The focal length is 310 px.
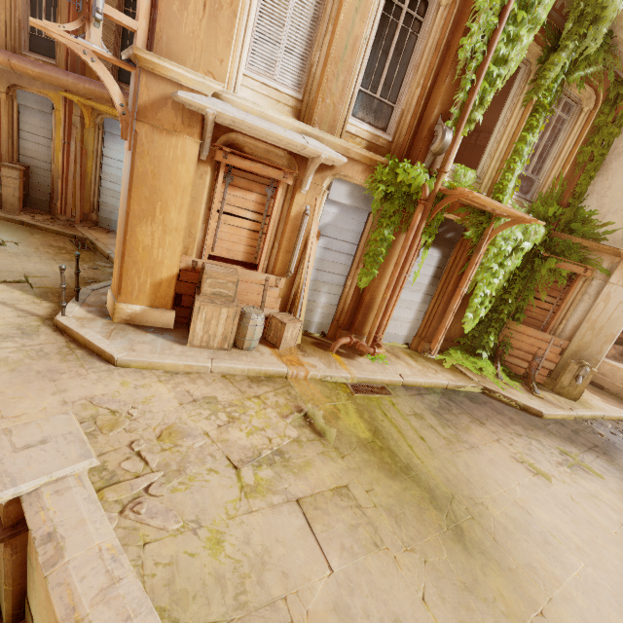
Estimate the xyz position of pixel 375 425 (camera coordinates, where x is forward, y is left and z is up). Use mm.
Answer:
(5727, -1172, -2103)

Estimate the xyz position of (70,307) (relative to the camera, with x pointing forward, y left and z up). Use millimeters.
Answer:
(6086, 4707, 86)

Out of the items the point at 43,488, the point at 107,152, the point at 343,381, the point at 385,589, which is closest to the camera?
the point at 43,488

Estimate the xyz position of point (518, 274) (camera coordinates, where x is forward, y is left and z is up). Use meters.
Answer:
(9.51, -6.31, 1.11)

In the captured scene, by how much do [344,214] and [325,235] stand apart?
644 mm

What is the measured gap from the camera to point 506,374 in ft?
33.0

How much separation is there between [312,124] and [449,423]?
6.75 meters

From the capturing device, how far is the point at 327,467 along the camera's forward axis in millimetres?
4457

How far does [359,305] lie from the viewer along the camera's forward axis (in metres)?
8.19

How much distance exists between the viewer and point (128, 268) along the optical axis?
5844mm

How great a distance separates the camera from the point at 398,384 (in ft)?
24.6

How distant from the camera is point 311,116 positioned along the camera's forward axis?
20.2 feet

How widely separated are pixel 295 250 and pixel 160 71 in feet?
12.3

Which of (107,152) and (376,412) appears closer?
(376,412)

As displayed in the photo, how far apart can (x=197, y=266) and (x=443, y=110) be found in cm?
614

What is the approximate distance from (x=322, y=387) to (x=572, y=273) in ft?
28.0

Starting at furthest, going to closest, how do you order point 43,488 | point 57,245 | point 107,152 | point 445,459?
point 107,152 > point 57,245 > point 445,459 > point 43,488

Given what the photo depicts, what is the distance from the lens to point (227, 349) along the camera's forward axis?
6.32m

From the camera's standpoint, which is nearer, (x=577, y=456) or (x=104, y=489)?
(x=104, y=489)

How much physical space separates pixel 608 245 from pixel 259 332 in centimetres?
999

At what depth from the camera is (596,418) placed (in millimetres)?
9219

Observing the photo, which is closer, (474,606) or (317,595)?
(317,595)

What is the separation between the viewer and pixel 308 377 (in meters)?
6.49
